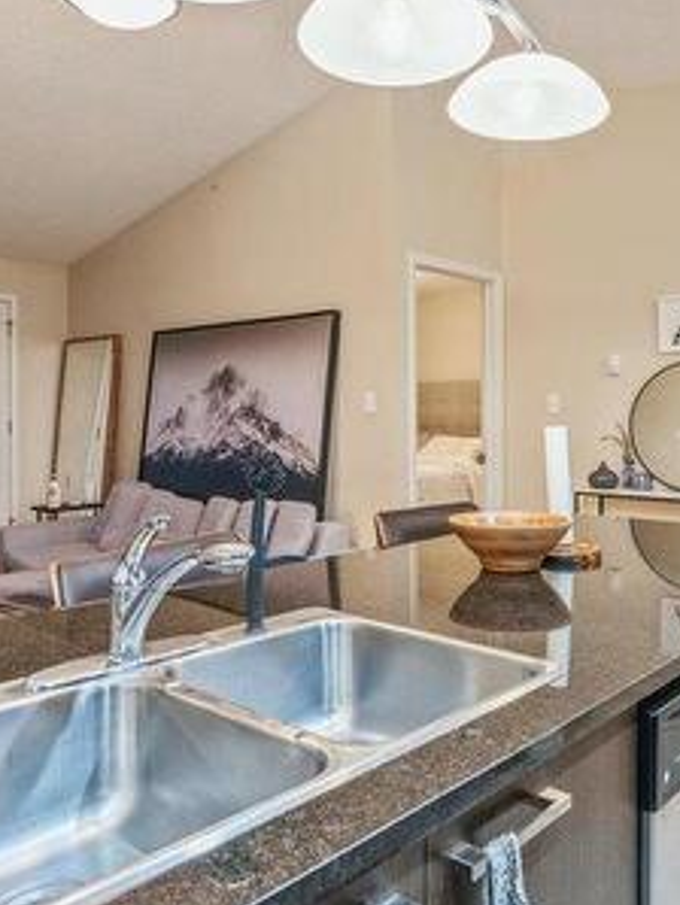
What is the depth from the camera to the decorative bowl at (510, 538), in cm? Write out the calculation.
Edge pixels: (449, 524), (571, 524)
True size across the view ≈ 26.2 cm
Apparent size = 571 - 449 = 122 px
Focal length ≈ 820 px
Depth = focal length · true size / apparent size = 820 · 26.2 / 122 = 176.1 cm
